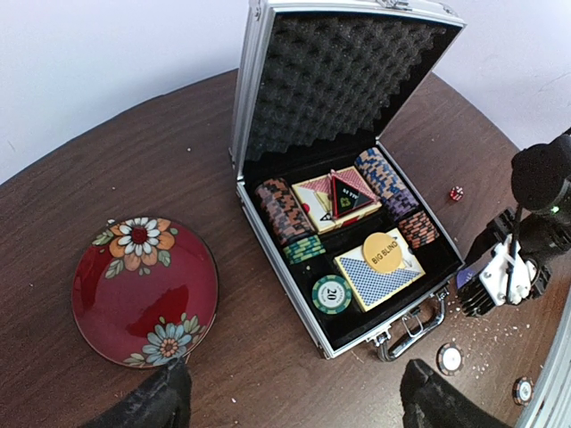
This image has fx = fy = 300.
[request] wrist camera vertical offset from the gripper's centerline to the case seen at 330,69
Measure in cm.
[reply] Up: 11.1 centimetres
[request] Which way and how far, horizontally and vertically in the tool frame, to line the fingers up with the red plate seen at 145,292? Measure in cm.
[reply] Left: 15.0 centimetres, down: 8.8 centimetres
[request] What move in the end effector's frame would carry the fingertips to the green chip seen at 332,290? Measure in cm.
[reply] Right: 3.6 centimetres, down: 9.6 centimetres, forward: 17.8 centimetres
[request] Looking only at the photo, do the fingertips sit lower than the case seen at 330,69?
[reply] Yes
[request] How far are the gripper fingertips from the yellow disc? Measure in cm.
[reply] 24.1 centimetres
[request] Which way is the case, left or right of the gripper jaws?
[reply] Right
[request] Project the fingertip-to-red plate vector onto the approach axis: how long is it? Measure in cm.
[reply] 15.4 centimetres
